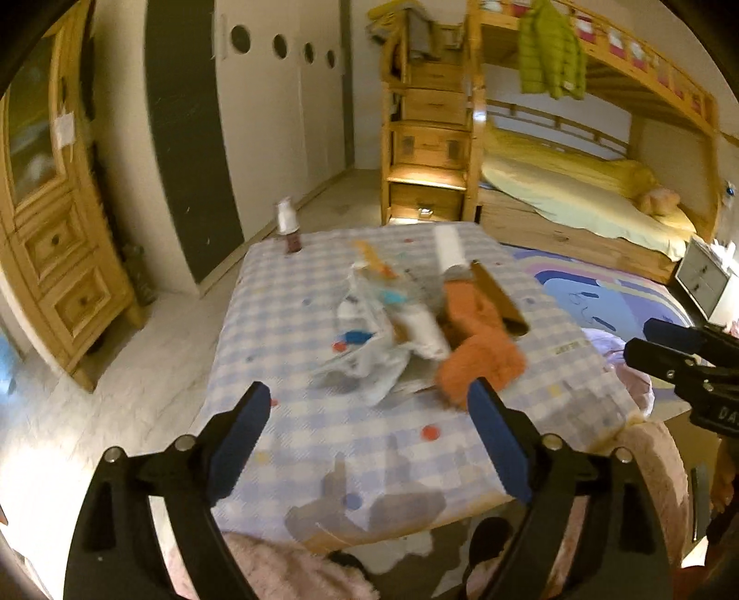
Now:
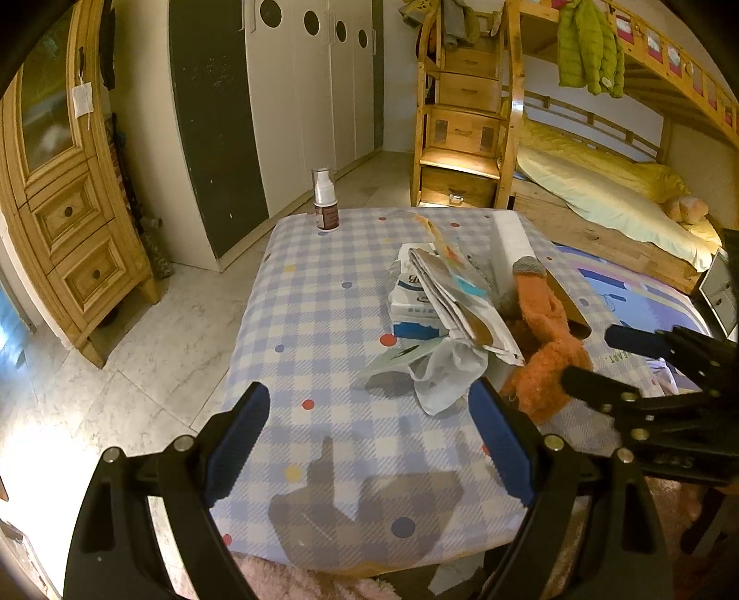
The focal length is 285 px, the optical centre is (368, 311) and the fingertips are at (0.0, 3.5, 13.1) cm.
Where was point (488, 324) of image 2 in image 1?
[413, 326]
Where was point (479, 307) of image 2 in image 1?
[408, 312]
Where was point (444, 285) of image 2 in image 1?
[378, 296]
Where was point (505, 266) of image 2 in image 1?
[440, 275]
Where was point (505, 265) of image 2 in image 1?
[440, 274]
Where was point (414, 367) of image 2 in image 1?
[351, 365]
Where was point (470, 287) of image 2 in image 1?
[398, 297]
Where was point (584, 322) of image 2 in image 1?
[520, 319]
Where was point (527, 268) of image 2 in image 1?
[454, 276]
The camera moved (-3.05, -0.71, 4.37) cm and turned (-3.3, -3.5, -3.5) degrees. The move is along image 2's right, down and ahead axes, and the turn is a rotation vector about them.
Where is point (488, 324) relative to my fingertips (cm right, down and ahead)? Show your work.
Match in image 1: (413, 326)
Lens distortion: too large to triangulate
Depth ≈ 17.1 cm
Right of the camera ≈ 7.7 cm
Down from the camera ≈ 0.8 cm
From the fingertips = (right, down, depth) − fingertips = (7.7, 0.8, 17.1) − (0.0, 3.5, 13.1) = (7.7, -2.7, 4.0) cm
Is that point where the fingertips would close? no
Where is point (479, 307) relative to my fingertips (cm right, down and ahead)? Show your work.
Match in image 1: (408, 312)
Lens distortion: too large to triangulate
Depth ≈ 18.1 cm
Right of the camera ≈ 7.4 cm
Down from the camera ≈ -0.3 cm
From the fingertips = (right, down, depth) − fingertips = (7.4, -0.3, 18.1) − (0.0, 3.5, 13.1) = (7.4, -3.8, 5.0) cm
Is that point where the fingertips would close? no
